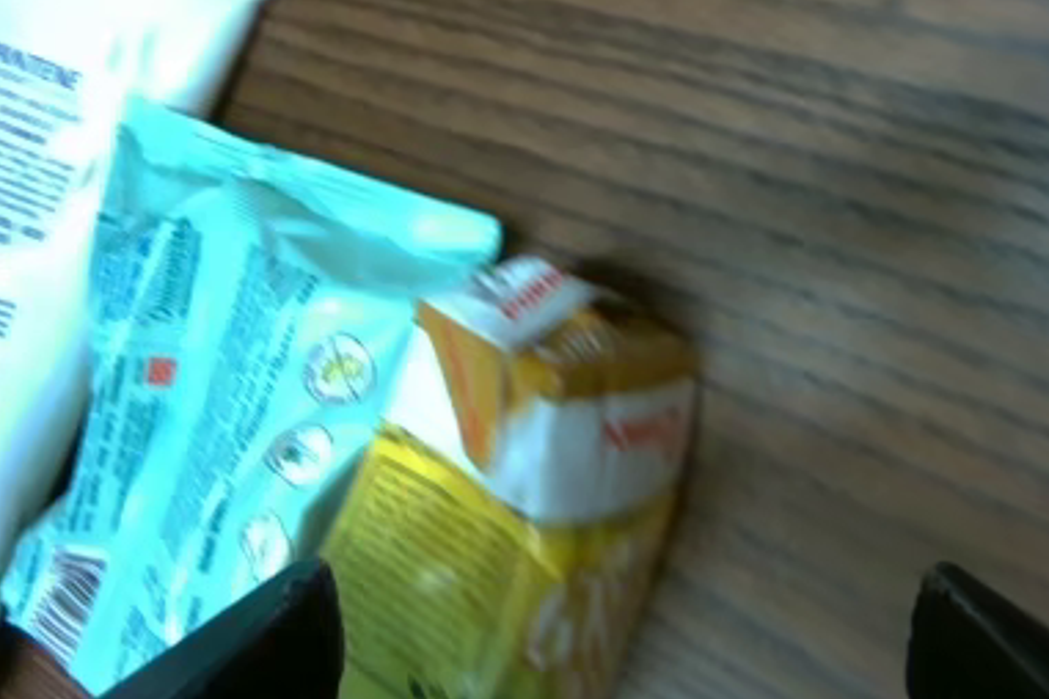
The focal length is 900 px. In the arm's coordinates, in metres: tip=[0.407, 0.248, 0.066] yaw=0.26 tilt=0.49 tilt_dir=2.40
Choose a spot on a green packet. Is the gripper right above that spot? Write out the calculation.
Green packet: at (271, 257)
Where the gripper would land: (727, 465)
Offset right in the picture ≈ -0.081 m
Offset up in the picture ≈ 0.037 m
Picture right, in the arm's axes = (cos(yaw), sin(yaw)) = (cos(0.26), sin(0.26)) = (0.966, 0.257)
Picture up, in the arm's axes = (-sin(yaw), cos(yaw)) = (-0.257, 0.966)
Move = offset right × picture right + offset up × picture up = -0.081 × (0.966, 0.257) + 0.037 × (-0.257, 0.966) = (-0.088, 0.015) m
New position = tip + move = (0.407, 0.248) + (-0.088, 0.015) = (0.319, 0.263) m
Distance to move = √((-0.088)² + 0.015²) = 0.089 m
Lined up (within 0.02 m)? 0.089 ≥ 0.02, so no
